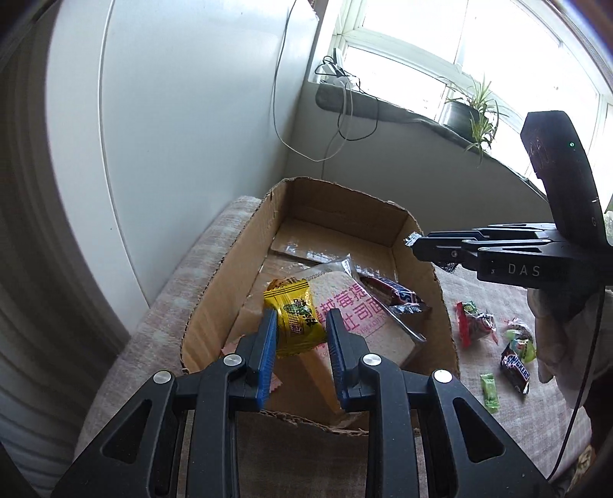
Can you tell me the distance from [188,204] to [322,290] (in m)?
0.166

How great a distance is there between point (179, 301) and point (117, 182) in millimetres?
118

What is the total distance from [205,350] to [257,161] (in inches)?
14.53

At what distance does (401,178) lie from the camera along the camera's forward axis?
64.4 centimetres

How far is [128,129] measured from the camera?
0.345 ft

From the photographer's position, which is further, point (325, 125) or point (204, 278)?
point (325, 125)

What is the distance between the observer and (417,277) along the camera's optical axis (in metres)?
0.222

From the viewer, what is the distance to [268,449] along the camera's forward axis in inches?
4.54

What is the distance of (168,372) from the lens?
0.066 metres

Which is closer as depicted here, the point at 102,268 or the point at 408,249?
the point at 102,268

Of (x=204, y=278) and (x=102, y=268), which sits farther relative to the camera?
(x=204, y=278)

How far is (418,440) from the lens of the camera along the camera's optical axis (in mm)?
129

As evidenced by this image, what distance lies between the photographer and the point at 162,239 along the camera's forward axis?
0.193 meters

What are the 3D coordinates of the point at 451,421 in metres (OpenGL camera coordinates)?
(0.042, -0.047, -0.044)

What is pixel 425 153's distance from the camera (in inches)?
22.88

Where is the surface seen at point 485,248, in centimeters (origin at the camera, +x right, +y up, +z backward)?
(10.9, 0.4, -11.0)

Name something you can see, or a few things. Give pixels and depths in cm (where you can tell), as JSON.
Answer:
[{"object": "cloth", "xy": [536, 414]}, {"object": "yellow candy", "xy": [293, 320], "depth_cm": 11.6}, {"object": "toast pack", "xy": [345, 307]}]

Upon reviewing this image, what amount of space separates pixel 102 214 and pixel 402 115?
0.693m
